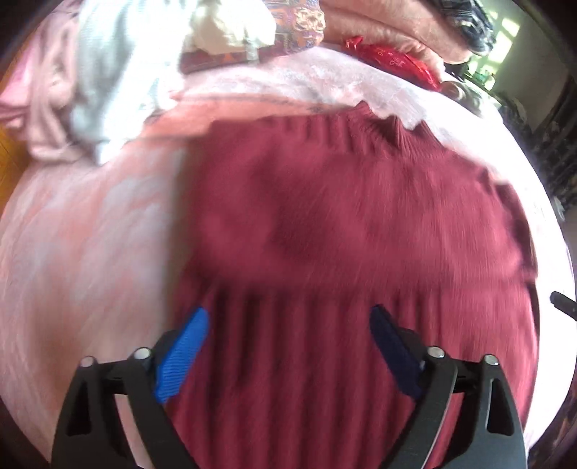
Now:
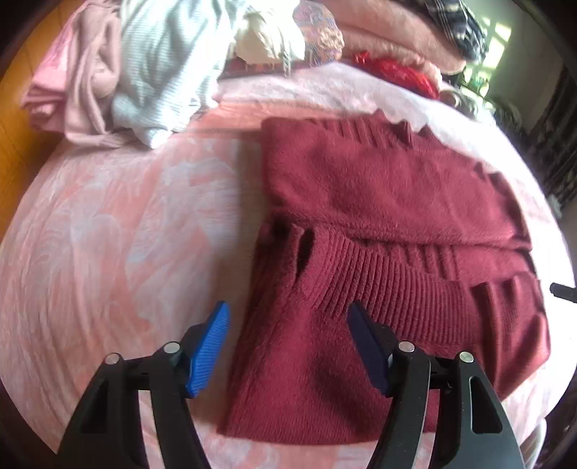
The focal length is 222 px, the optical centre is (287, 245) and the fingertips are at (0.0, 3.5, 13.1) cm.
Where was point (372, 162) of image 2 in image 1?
[338, 178]
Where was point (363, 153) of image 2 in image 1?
[329, 165]
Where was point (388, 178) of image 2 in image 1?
[360, 198]
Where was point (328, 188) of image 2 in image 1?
[271, 218]
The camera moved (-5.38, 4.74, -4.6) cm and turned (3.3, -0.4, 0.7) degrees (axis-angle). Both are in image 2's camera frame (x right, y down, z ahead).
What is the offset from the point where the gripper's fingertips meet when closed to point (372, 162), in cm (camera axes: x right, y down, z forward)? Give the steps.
Same point in image 1: (338, 178)
Lens distortion: too large to triangulate
Depth by eye ≈ 23.6 cm
Right of the camera ≈ 10.0 cm
Down from the camera ≈ -9.7 cm
Offset = (right, down, depth) - fingertips = (10.0, -9.7, 23.6) - (0.0, 3.5, 13.1) = (10.0, -13.2, 10.5) cm
Between the fingers? no
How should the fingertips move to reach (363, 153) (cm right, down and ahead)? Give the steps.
Same point in image 1: (329, 165)
Lens distortion: too large to triangulate
Depth by eye ≈ 24.4 cm
Right of the camera ≈ 9.3 cm
Down from the camera ≈ -11.2 cm
Offset = (right, down, depth) - fingertips = (9.3, -11.2, 24.4) - (0.0, 3.5, 13.1) = (9.3, -14.7, 11.3) cm
Between the fingers? no
